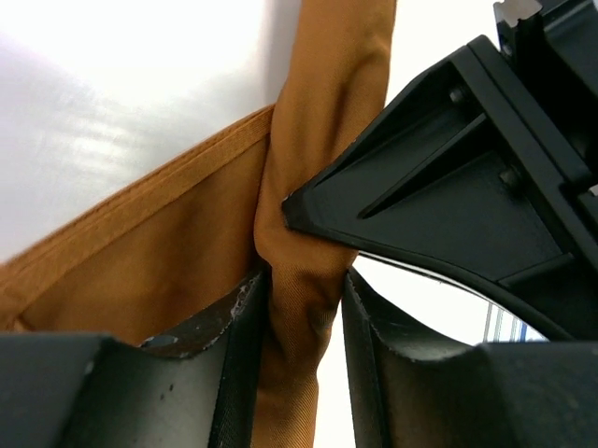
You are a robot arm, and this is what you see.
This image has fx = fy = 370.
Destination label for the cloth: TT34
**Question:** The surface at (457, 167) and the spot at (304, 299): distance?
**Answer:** That's roughly 67 mm.

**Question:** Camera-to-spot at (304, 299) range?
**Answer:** About 132 mm from the camera.

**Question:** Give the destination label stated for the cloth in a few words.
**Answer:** Label TT34

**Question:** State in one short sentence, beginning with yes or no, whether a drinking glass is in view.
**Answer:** No, there is no drinking glass in view.

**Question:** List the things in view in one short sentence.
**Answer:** A brown cloth, black gripper parts and a pale surface are in view.

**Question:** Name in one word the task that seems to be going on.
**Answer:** Folding

